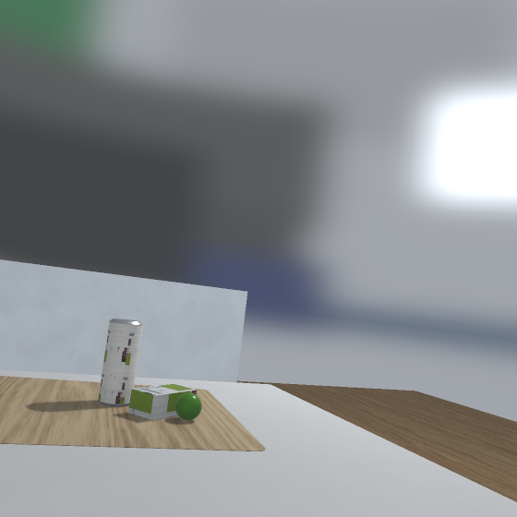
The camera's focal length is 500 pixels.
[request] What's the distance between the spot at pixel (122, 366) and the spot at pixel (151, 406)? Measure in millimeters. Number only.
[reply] 93
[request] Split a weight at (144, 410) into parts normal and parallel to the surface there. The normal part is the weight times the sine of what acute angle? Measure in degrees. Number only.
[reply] 0
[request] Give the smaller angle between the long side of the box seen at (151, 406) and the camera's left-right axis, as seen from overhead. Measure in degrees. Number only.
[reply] 59
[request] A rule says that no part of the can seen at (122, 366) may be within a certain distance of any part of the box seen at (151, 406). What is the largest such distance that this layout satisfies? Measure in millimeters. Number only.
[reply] 32
